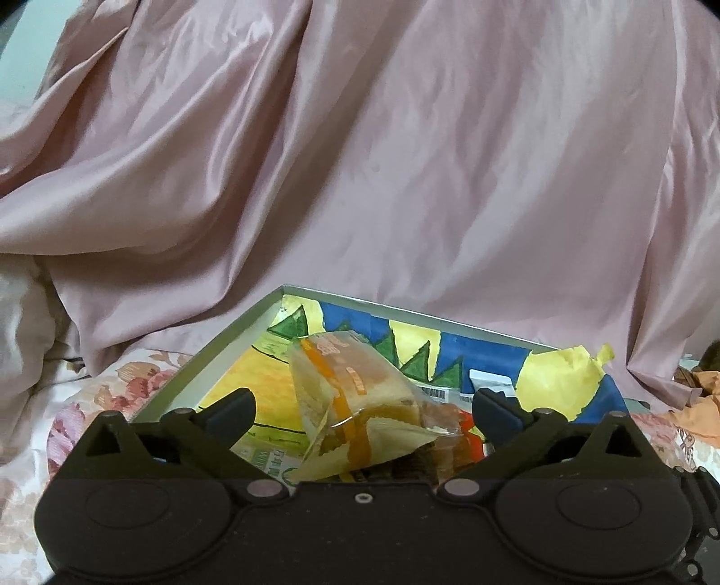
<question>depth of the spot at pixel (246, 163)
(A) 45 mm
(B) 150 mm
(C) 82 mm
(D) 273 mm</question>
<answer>D</answer>
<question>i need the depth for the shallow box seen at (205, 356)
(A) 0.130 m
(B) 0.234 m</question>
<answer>B</answer>
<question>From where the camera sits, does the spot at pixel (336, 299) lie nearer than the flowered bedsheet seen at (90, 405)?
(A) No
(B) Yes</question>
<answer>A</answer>
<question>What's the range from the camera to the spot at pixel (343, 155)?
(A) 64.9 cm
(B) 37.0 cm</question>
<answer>B</answer>
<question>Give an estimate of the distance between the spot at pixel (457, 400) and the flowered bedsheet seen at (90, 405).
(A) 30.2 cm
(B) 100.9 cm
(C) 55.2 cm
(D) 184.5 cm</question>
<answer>A</answer>
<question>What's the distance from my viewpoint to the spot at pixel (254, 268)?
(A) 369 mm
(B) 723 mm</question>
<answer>A</answer>
